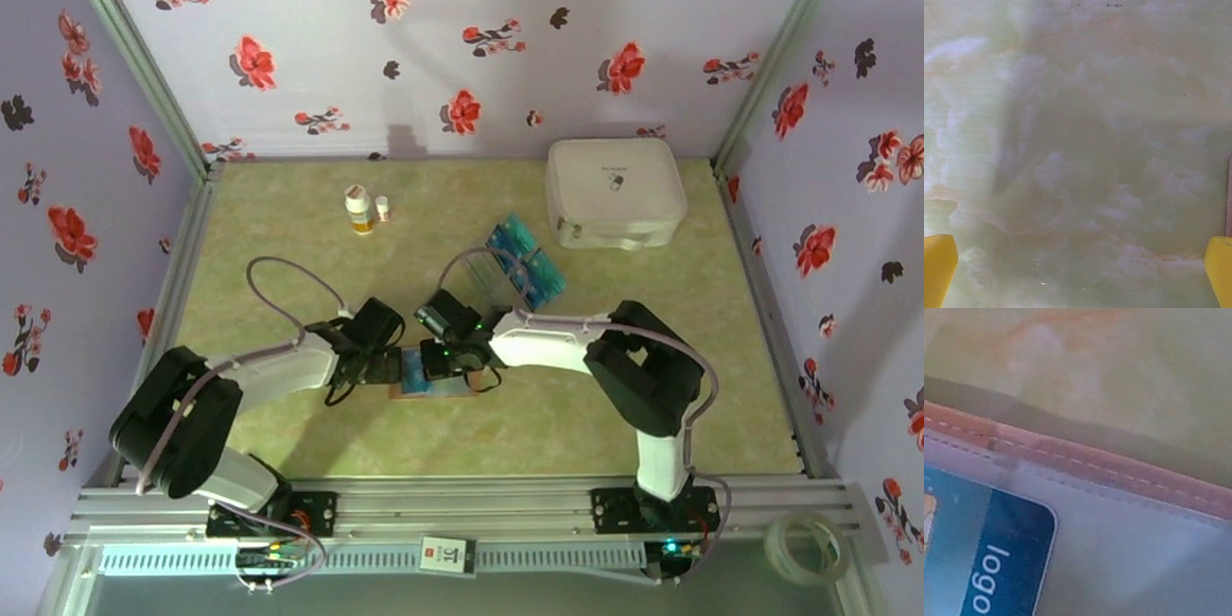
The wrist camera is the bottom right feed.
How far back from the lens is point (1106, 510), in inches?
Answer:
roughly 3.7 inches
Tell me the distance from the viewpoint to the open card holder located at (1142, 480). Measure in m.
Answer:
roughly 0.093 metres
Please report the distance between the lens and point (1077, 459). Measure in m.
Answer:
roughly 0.096 metres
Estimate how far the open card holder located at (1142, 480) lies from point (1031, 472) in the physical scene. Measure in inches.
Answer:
roughly 0.7 inches
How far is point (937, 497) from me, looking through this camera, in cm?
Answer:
roughly 10.1 centimetres
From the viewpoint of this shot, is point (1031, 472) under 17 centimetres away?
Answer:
yes
